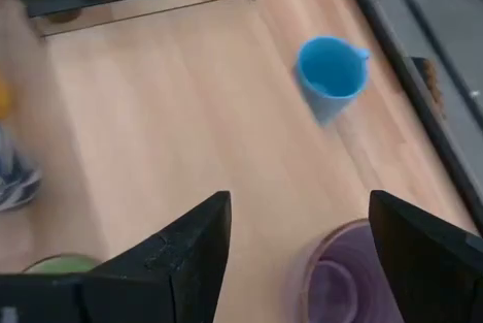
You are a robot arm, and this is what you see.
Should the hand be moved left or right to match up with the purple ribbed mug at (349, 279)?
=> Right
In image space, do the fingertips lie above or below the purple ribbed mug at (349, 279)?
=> Above
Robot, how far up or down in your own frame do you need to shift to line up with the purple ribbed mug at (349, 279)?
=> Down 13.0 cm
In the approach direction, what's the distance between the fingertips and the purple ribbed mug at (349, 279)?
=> 10.9 cm
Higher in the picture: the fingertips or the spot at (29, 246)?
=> The fingertips
